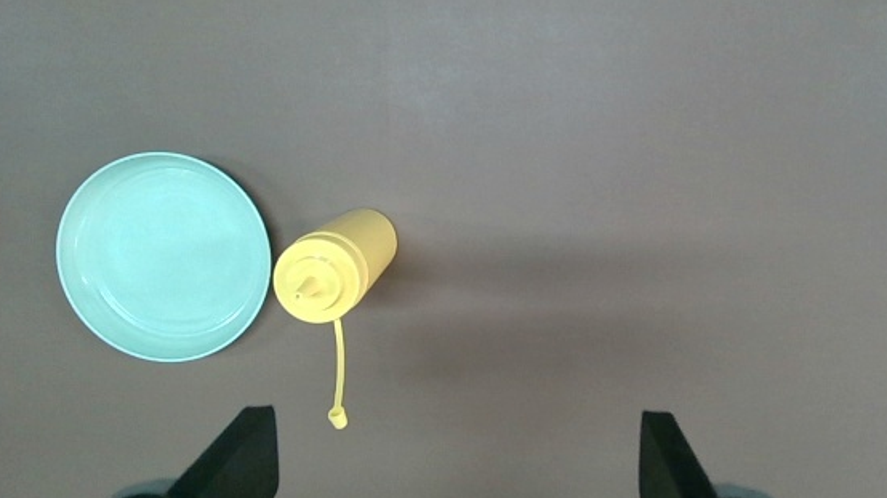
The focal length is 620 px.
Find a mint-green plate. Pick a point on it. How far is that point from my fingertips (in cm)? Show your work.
Where the fingertips would meet: at (464, 427), depth ≈ 16.4 cm
Mint-green plate: at (160, 239), depth ≈ 58.6 cm
Ahead = object depth − fingertip depth = 58.6 − 16.4 = 42.2 cm
Right of the fingertips ≈ -31.7 cm
Down from the fingertips ≈ -2.4 cm
Total distance = √(ahead² + right² + down²) = √(42.2² + (-31.7)² + (-2.4)²) = 52.8 cm
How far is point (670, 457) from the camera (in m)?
0.12
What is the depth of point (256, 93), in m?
0.58
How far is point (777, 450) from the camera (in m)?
0.62
